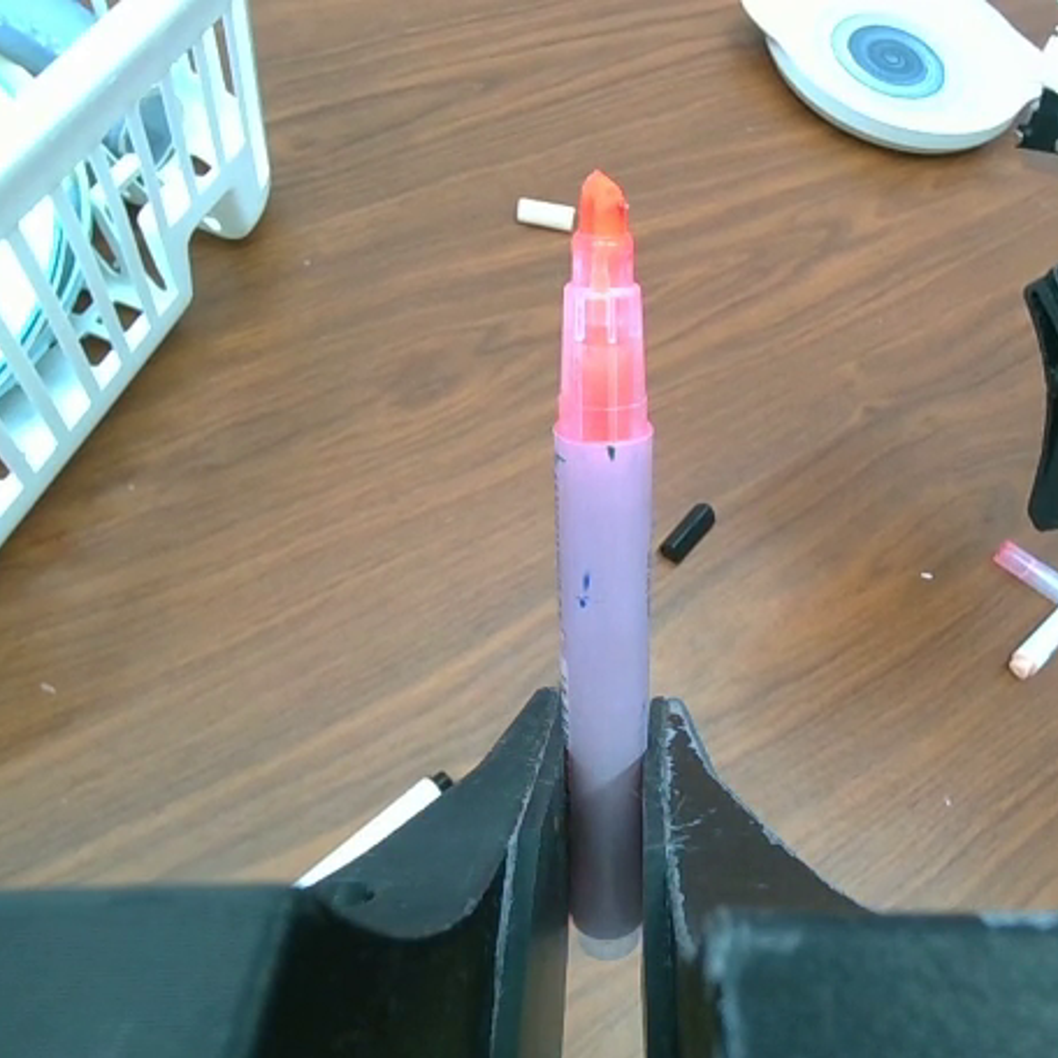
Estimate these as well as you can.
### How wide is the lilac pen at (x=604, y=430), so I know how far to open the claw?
1.0cm

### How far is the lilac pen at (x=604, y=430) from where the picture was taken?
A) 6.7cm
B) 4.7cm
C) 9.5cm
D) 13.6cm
C

